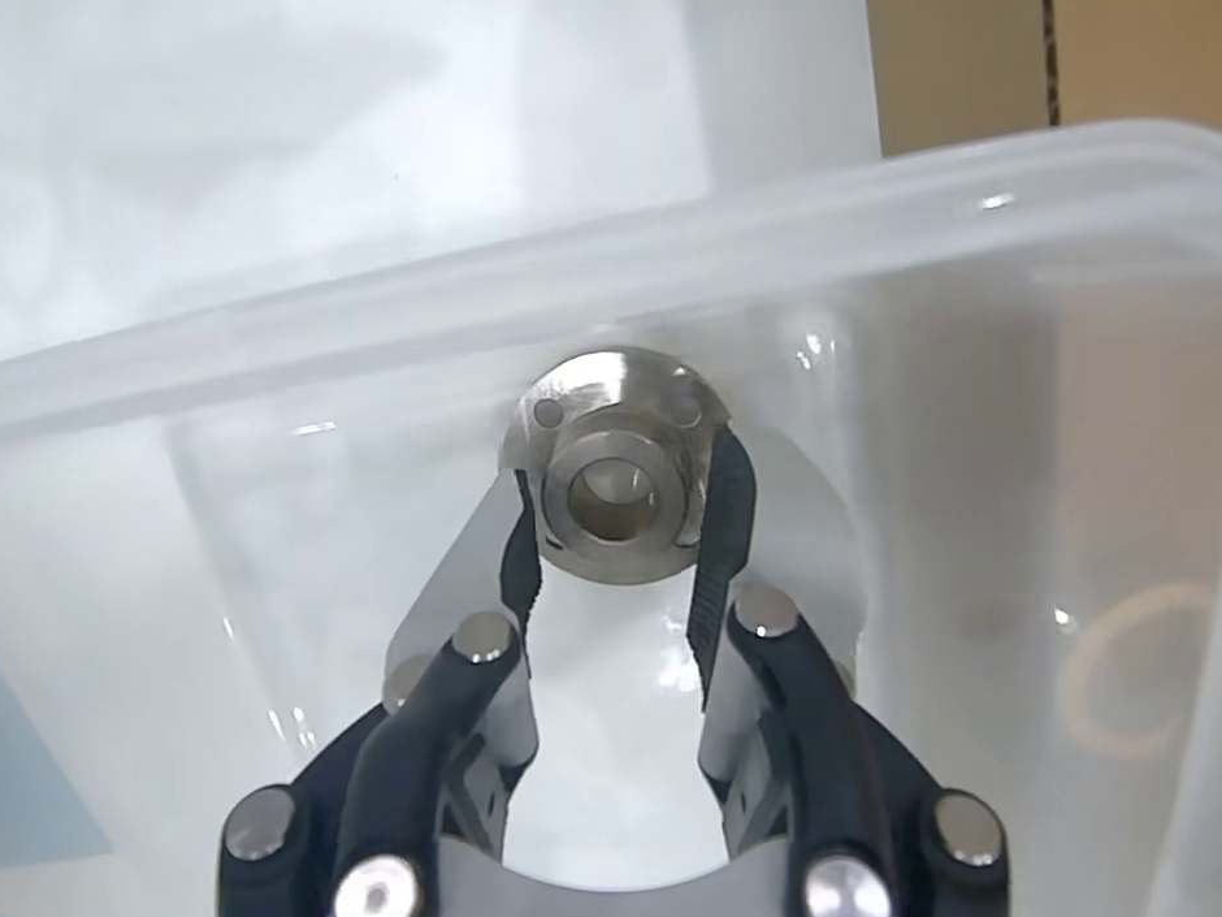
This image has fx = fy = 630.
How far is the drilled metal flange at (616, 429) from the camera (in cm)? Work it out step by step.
Real size ~ 4.9 cm
Endpoints: (583, 576), (635, 349)
Apparent size = sqrt((635 - 583)**2 + (576 - 349)**2) = 233 px
Depth = focal length * real size / apparent size = 630 * 4.9 / 233 = 13.2 cm
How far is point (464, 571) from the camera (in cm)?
9.9
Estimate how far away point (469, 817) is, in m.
0.074
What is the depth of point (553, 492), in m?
0.126
